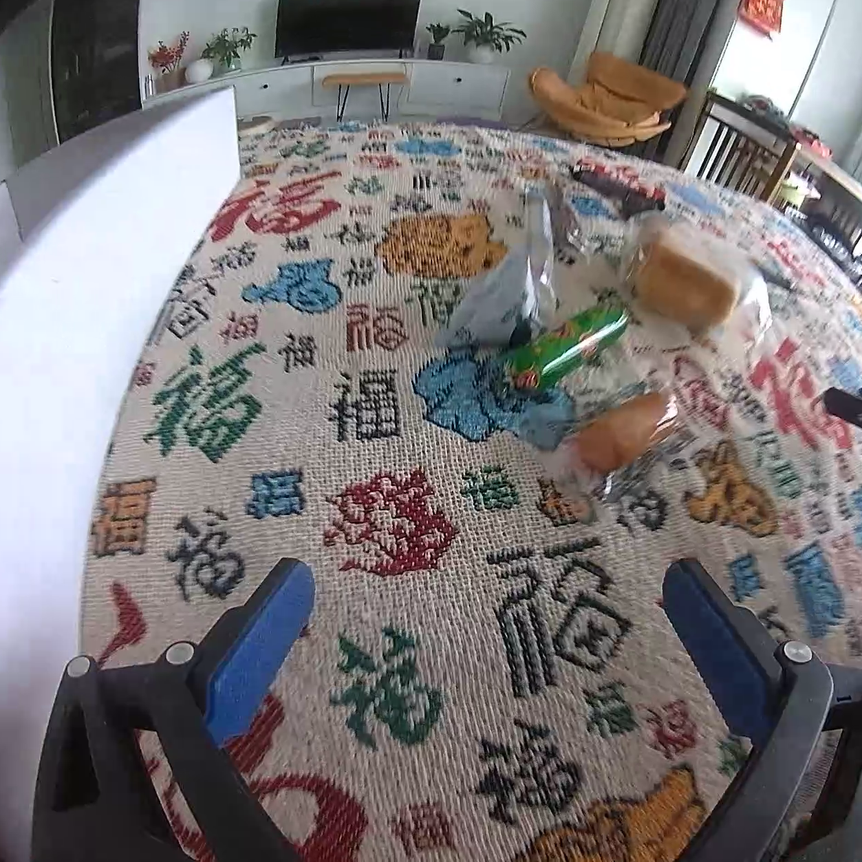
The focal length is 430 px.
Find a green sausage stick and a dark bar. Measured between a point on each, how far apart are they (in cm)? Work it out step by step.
Green sausage stick: at (561, 350), depth ~ 19.2 cm
Dark bar: at (618, 184), depth ~ 36.9 cm
Offset across the image ~ 24.8 cm
Depth offset = 36.9 - 19.2 = 17.7 cm
Straight-line distance = sqrt(offset across the image**2 + depth offset**2) = sqrt(24.8**2 + 17.7**2) = 30.5 cm
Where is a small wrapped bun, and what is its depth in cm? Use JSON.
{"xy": [626, 432], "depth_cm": 17.3}
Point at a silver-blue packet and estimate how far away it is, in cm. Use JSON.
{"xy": [508, 290], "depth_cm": 19.2}
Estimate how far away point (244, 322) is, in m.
0.196
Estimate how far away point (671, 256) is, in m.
0.228
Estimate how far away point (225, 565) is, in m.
0.130
